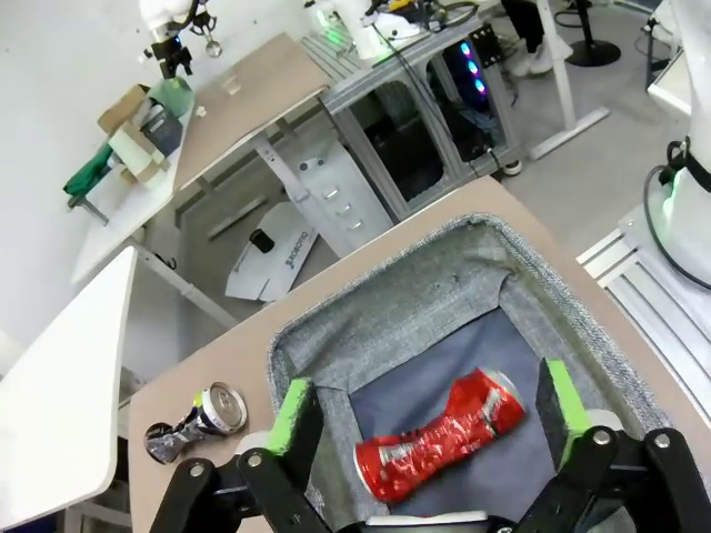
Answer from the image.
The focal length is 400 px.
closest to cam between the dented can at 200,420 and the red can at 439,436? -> the red can
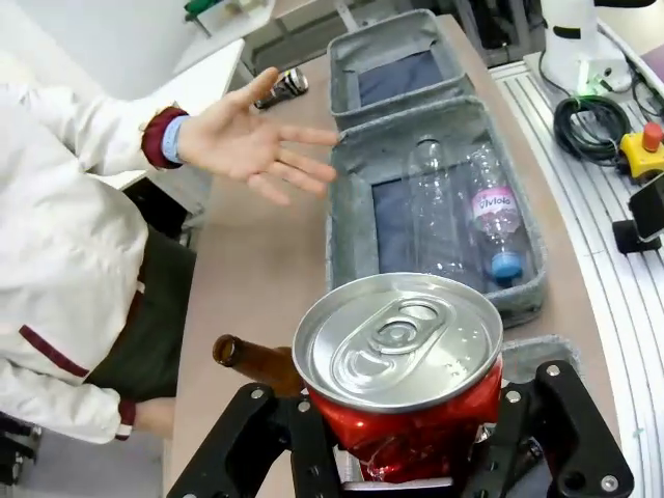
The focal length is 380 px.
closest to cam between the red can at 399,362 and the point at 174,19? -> the red can at 399,362
